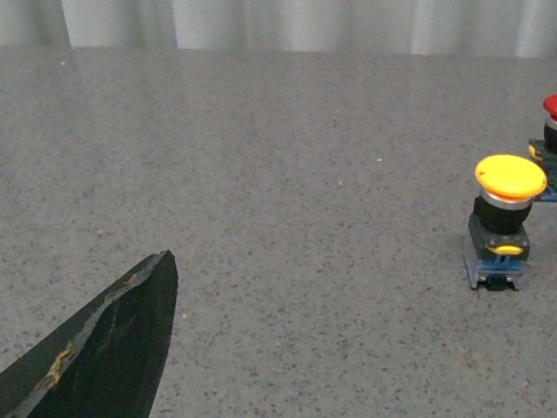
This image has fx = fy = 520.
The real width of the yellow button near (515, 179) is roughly 0.038 m.
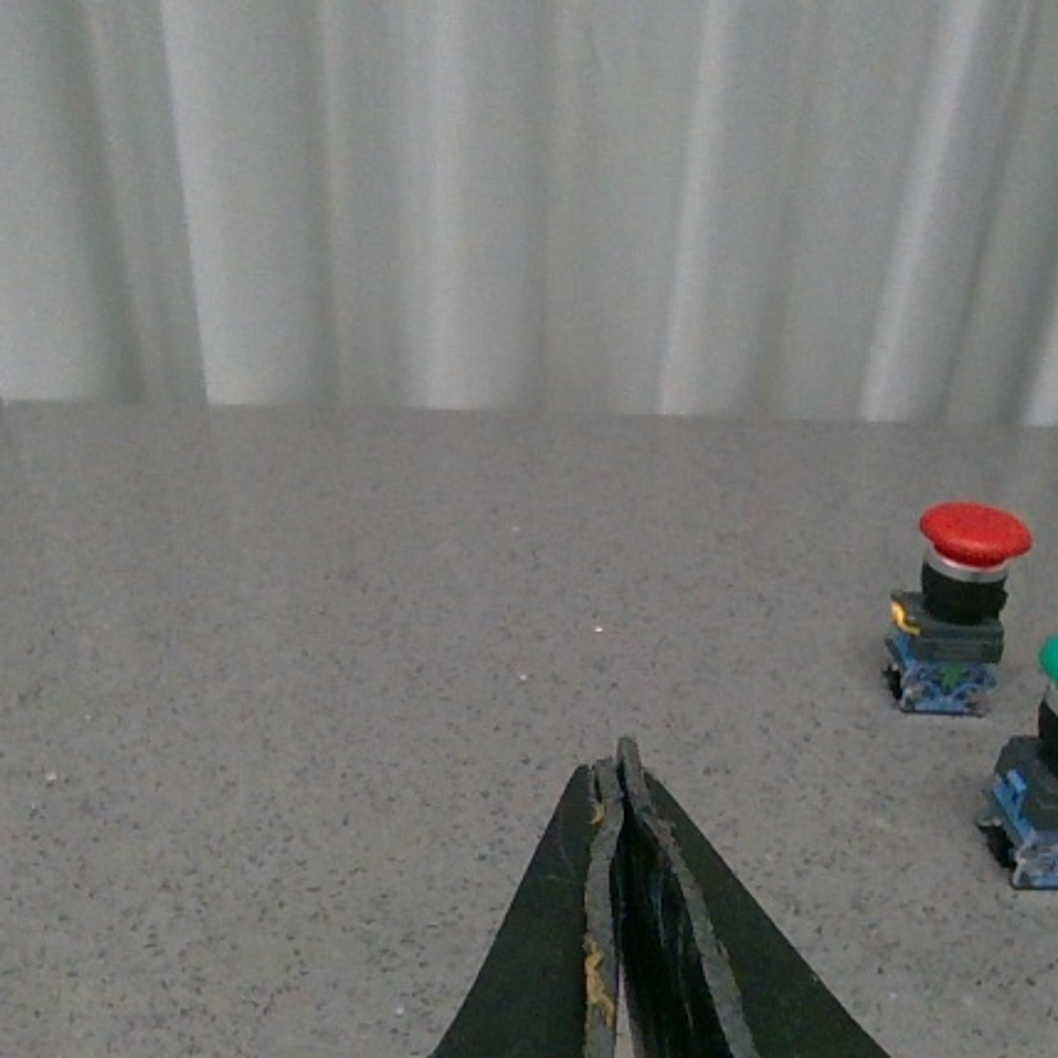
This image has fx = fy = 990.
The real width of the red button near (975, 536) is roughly 0.035 m.
